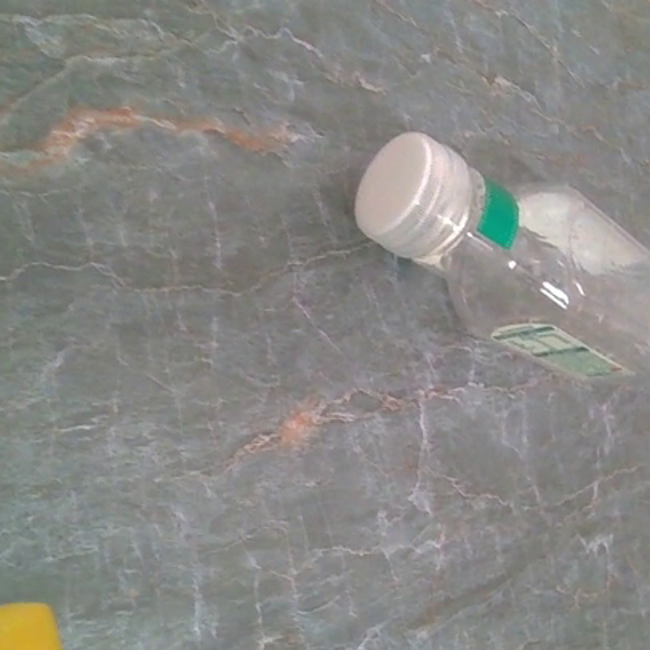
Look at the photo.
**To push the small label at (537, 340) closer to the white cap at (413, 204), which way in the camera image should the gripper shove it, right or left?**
Left.

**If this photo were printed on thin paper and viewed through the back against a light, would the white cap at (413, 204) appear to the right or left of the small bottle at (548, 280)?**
Right.

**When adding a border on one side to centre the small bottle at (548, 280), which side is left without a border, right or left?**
Left.

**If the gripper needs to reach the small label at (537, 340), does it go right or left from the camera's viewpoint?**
Right.

